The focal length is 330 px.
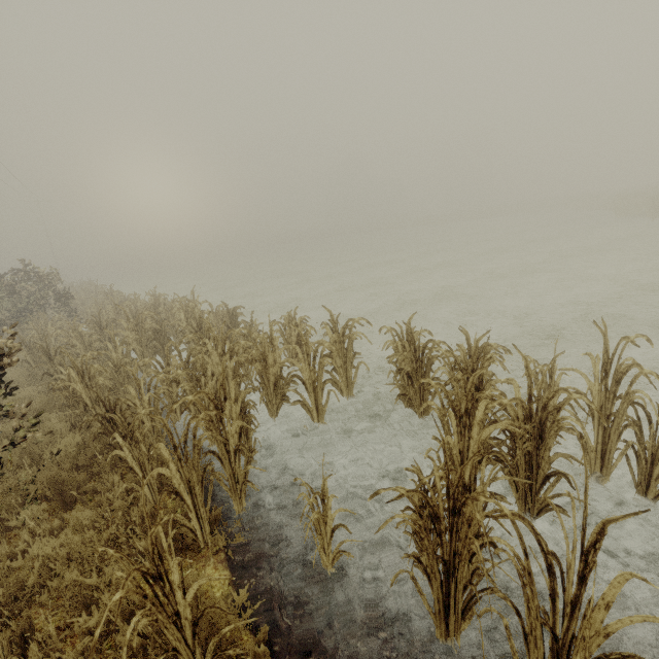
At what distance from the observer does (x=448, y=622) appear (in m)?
2.59

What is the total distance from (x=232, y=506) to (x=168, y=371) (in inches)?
121

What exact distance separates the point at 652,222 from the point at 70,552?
33369 millimetres

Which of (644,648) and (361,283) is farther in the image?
(361,283)

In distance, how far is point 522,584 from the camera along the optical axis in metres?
1.94

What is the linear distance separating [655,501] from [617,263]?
15.2 metres

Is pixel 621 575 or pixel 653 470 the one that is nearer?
pixel 621 575

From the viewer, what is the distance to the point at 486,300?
11992 millimetres

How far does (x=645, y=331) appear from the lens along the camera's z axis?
25.6 feet

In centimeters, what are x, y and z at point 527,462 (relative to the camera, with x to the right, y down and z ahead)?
(205, 138, 341)

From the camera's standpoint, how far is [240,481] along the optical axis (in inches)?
157

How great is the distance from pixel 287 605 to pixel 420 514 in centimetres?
179

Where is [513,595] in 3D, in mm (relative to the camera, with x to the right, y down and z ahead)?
(1656, 2398, 2969)

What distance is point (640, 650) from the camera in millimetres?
2502

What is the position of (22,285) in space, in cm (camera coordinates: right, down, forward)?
(-1267, -180, 1358)

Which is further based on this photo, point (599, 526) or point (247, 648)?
point (247, 648)

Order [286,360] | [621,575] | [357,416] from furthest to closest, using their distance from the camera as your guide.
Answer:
[357,416], [286,360], [621,575]

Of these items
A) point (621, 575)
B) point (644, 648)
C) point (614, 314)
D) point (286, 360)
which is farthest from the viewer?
point (614, 314)

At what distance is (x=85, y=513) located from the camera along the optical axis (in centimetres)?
407
